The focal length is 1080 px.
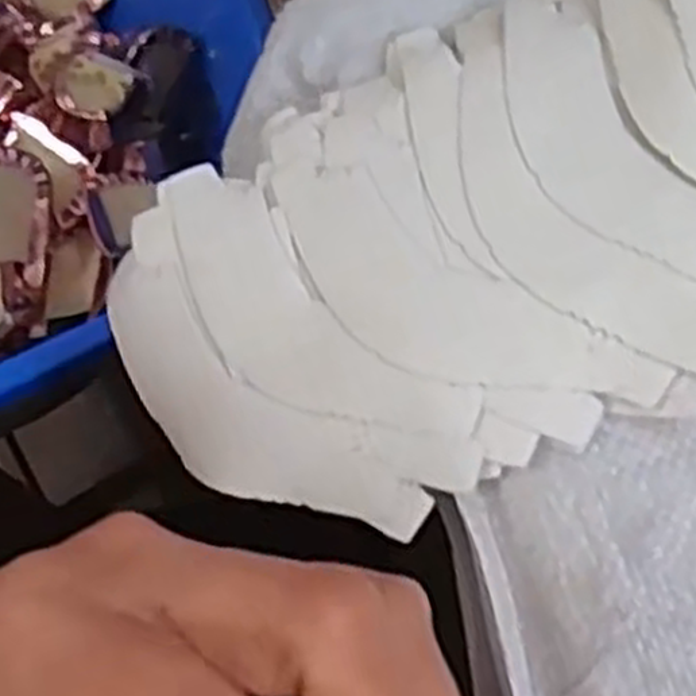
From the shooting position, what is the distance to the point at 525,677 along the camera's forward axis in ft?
0.92

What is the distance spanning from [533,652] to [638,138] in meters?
0.15

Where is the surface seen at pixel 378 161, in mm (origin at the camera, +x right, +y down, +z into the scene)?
(9, -55, 316)

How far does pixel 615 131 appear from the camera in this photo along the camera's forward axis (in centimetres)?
30.8

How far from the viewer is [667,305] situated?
0.29 m

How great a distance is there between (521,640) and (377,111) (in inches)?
6.16

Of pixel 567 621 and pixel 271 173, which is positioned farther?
pixel 271 173

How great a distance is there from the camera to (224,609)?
6.85 inches

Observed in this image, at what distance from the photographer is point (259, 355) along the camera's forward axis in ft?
1.03

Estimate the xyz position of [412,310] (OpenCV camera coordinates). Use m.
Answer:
(0.018, -0.010, 0.300)

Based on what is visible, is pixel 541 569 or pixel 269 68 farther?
pixel 269 68

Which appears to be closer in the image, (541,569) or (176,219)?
(541,569)

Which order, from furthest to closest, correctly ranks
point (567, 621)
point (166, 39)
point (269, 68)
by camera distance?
point (166, 39), point (269, 68), point (567, 621)

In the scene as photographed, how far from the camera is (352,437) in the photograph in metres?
0.30

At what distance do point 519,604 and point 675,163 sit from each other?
0.13 m

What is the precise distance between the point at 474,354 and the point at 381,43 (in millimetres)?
112

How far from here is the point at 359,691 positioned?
0.541 feet

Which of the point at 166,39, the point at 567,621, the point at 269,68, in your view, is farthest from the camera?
the point at 166,39

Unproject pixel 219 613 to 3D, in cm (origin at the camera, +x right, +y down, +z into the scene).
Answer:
(-2.0, 4.2, 17.4)

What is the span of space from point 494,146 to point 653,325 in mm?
70

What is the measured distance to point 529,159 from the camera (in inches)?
12.13

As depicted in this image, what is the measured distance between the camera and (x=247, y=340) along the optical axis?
1.042ft

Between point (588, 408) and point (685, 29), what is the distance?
0.12 meters
